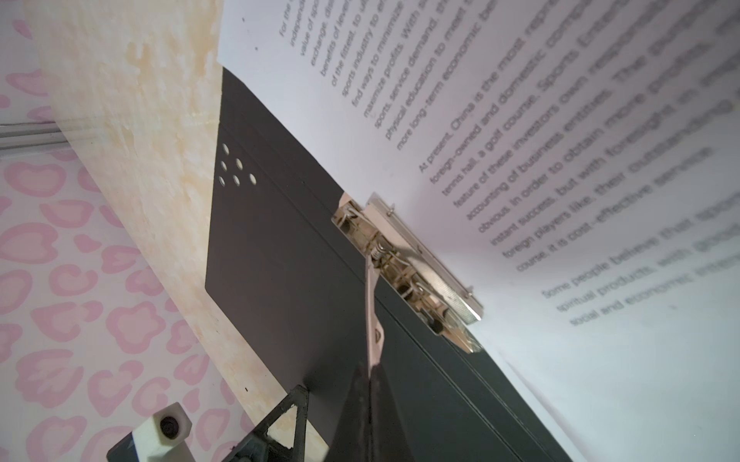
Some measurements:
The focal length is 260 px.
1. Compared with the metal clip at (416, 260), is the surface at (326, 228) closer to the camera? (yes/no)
no
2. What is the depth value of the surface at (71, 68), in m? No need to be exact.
0.30
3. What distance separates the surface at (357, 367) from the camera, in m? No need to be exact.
0.19
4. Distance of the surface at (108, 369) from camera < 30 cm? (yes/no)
no
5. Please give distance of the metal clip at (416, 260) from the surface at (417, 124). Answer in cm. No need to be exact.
5
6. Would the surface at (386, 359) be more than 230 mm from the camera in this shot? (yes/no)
no
